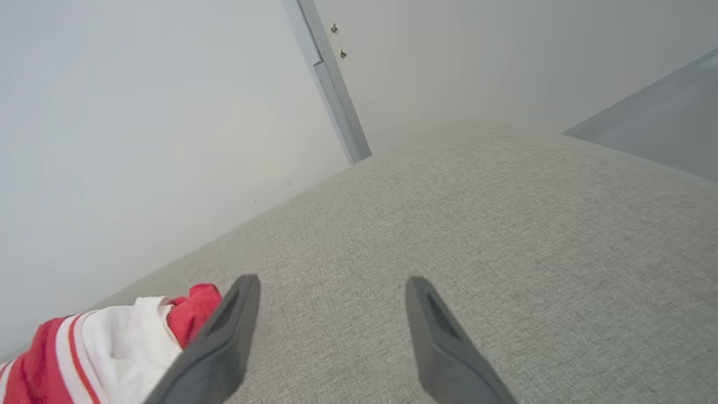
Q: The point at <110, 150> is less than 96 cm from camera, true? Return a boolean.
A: True
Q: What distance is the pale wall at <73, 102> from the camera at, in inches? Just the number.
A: 16.8
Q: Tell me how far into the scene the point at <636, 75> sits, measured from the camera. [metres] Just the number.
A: 0.862
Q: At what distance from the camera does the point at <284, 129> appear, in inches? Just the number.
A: 21.0
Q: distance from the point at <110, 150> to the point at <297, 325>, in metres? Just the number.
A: 0.391
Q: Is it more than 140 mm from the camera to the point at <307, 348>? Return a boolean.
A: True
